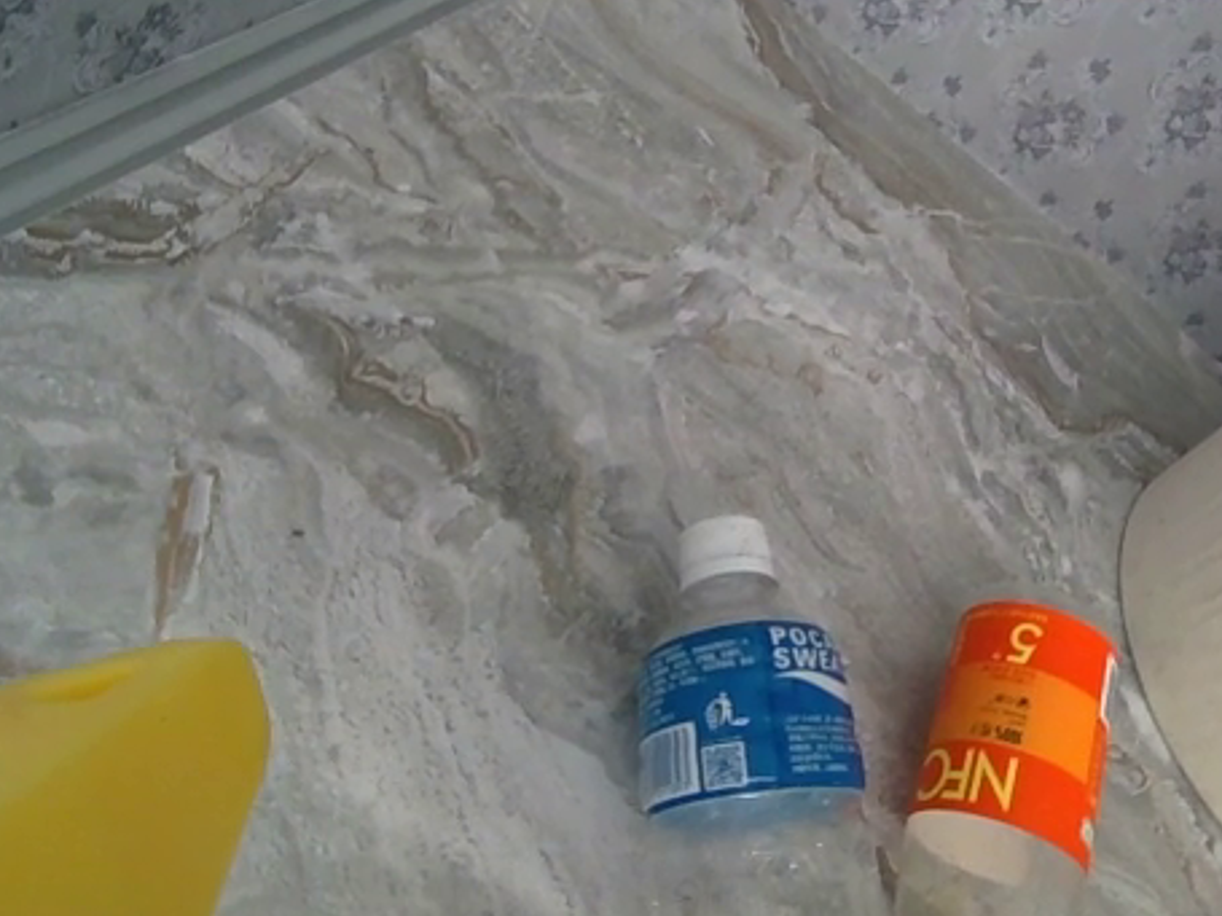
Is the width of the orange-label bottle at (1021, 707) above 4 inches? Answer yes or no.
Answer: no
What's the distance between the orange-label bottle at (1021, 707) and the blue-labelled bottle at (747, 748) (inches)?
Answer: about 4.0 inches
Camera-wise, the blue-labelled bottle at (747, 748) or the orange-label bottle at (1021, 707), which is closer?
Answer: the blue-labelled bottle
